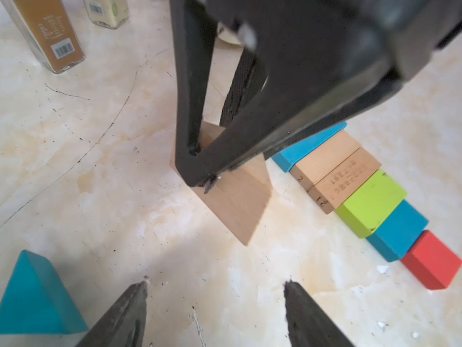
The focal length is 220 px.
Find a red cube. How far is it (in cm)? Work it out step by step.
Position in the image: (429, 260)
Opposite edges: (418, 278), (447, 246)
Size in the image = √((447 - 418)² + (278 - 246)²) = 43 px
True size ≈ 3.3 cm
Depth = focal length · true size / size in the image = 220 · 3.3 / 43 = 16.9 cm
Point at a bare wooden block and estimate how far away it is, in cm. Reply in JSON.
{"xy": [326, 157], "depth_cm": 20.8}
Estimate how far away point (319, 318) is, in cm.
7.1
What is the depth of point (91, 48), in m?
0.280
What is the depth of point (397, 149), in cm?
24.1
